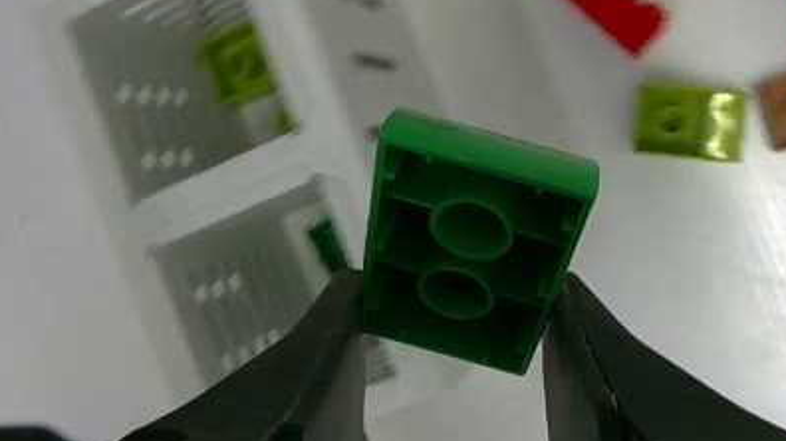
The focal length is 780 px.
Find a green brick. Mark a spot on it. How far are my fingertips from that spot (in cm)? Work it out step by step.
Where the fingertips would meet: at (458, 290), depth ≈ 14.9 cm
Green brick: at (479, 211), depth ≈ 12.7 cm
Ahead = object depth - fingertip depth = 12.7 - 14.9 = -2.2 cm
Right of the fingertips ≈ 0.4 cm
Down from the fingertips ≈ -1.6 cm
Distance = √(ahead² + right² + down²) = √((-2.2)² + 0.4² + (-1.6)²) = 2.7 cm
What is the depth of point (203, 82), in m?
0.368
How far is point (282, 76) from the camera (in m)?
0.271
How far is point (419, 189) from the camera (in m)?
0.121
